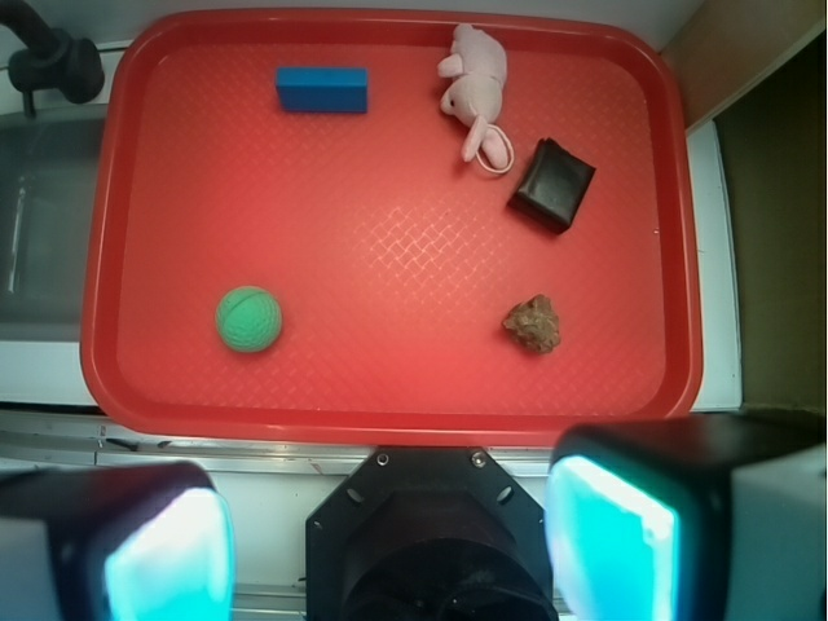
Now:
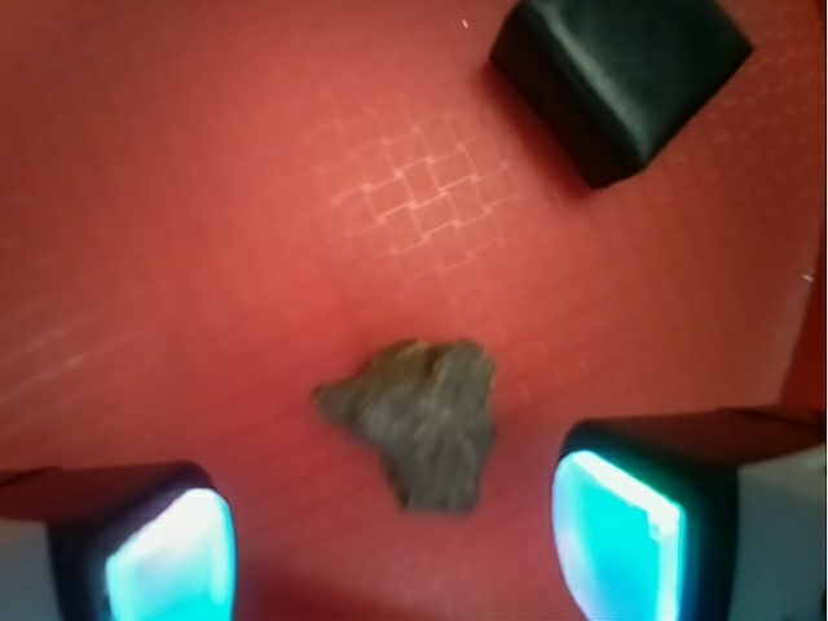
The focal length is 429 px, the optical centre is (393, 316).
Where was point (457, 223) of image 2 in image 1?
[517, 262]
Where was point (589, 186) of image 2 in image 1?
[556, 235]
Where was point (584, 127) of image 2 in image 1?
[547, 219]
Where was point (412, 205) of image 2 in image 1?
[500, 261]
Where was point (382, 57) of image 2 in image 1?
[471, 217]
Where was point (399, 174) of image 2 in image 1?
[492, 253]
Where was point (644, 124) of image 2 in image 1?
[566, 213]
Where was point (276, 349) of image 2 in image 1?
[473, 325]
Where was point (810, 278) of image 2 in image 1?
[658, 231]
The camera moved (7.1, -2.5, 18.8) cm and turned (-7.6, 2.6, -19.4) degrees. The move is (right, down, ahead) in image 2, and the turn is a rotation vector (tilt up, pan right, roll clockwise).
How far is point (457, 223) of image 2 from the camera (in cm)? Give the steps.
Match in image 1: (517, 262)
Lens distortion: small
With the camera's turn undone = (517, 262) rotated by (7.6, -2.6, 19.4) degrees = (519, 247)
Disparity in x = 519 - 457 = 62 px
Pixels from centre = 519 - 393 = 126 px
Depth = (focal length · move right - pixels from centre · move ahead) / disparity = (429 · 7.1 - 126 · 18.8) / 62 = (3045.9 - 2368.8) / 62 = 677.1 / 62 = 10.9 cm
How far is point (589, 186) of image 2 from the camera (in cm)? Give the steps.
Match in image 1: (556, 235)
Lens distortion: small
With the camera's turn undone = (556, 235) rotated by (7.6, -2.6, 19.4) degrees = (565, 234)
Disparity in y = 234 - 186 = 48 px
Pixels from centre = 234 - 316 = -82 px
Depth = (focal length · move down - pixels from centre · move ahead) / disparity = (429 · (-2.5) - (-82) · 18.8) / 48 = (-1072.5 - (-1541.6)) / 48 = 469.1 / 48 = 9.8 cm
